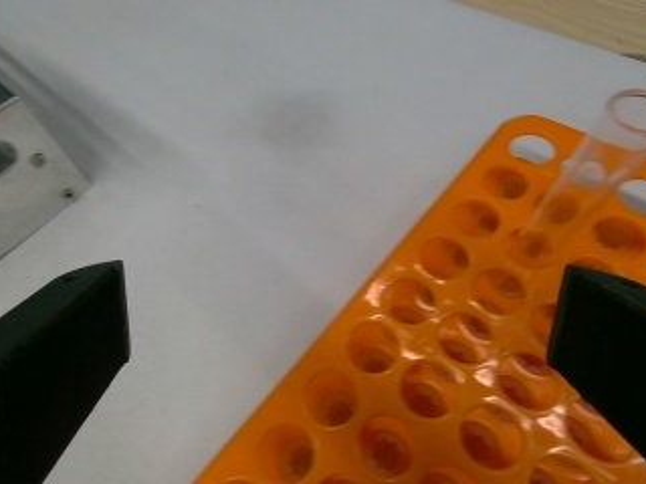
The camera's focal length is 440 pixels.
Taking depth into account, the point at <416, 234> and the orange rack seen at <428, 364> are 2.0 inches apart.
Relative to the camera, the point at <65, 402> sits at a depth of 2.7 inches.
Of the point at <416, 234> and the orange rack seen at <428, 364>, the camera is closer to the orange rack seen at <428, 364>.
